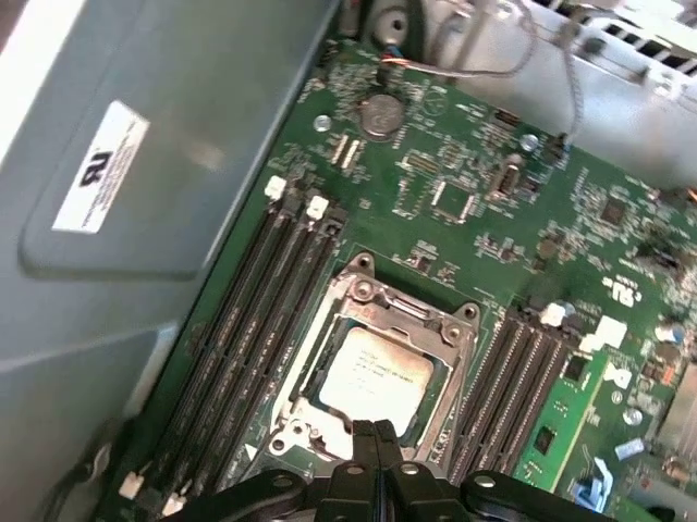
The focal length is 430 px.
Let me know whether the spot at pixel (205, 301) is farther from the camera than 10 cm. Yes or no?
yes
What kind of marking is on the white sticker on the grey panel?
Bold black printing
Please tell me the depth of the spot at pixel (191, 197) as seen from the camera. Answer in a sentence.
The spot at pixel (191, 197) sits about 15.0 cm away.
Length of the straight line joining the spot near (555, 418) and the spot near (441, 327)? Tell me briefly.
Straight line: 6.8 cm.
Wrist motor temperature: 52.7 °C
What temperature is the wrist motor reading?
52.7 °C
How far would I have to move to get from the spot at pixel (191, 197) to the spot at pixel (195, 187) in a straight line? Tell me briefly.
Roughly 0.4 cm.
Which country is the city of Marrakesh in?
Marrakesh is in Morocco.
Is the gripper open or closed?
It looks closed
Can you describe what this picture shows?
A black gripper is held over a green circuit board with a processor in a metal socket frame, dark memory slots on both sides and a grey panel at the left.
